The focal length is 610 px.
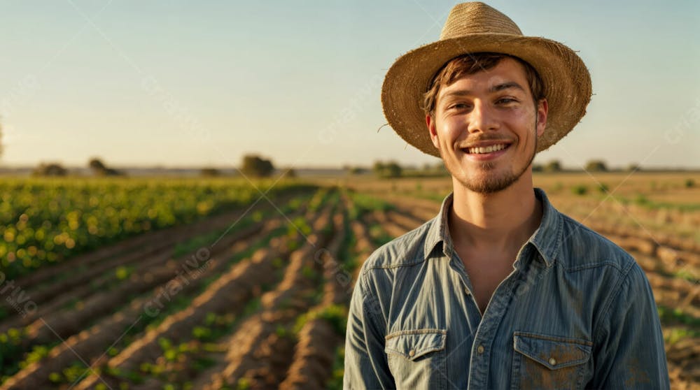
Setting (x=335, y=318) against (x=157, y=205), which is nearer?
(x=335, y=318)

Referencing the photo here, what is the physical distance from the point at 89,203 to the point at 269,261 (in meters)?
12.6

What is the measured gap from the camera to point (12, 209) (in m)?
19.1

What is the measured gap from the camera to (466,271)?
2102 mm

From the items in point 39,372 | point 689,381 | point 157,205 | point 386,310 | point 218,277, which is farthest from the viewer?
point 157,205

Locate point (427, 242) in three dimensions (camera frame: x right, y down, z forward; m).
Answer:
(0.27, 0.17, 2.18)

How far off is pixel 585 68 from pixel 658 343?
3.51ft

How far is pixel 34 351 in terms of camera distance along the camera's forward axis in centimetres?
780

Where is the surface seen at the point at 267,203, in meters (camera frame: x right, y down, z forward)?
(-4.08, 0.43, 30.50)

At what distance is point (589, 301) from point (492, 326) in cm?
30

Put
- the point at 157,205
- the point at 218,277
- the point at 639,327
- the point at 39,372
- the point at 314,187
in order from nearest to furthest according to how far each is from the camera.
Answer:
the point at 639,327 → the point at 39,372 → the point at 218,277 → the point at 157,205 → the point at 314,187

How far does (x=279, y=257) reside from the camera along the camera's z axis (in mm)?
13258

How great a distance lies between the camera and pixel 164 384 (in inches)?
245

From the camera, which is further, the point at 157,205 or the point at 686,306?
the point at 157,205

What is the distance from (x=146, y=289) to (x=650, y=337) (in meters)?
10.4

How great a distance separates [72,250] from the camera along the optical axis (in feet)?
47.0

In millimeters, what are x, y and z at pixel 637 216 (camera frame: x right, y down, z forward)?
(9938, 738, 21266)

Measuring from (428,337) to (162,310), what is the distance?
8380 mm

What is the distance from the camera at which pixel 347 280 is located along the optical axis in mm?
10188

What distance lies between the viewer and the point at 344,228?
61.5 feet

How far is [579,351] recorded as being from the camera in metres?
1.85

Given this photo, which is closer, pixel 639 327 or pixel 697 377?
pixel 639 327

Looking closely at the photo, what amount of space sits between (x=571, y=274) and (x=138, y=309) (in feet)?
28.0
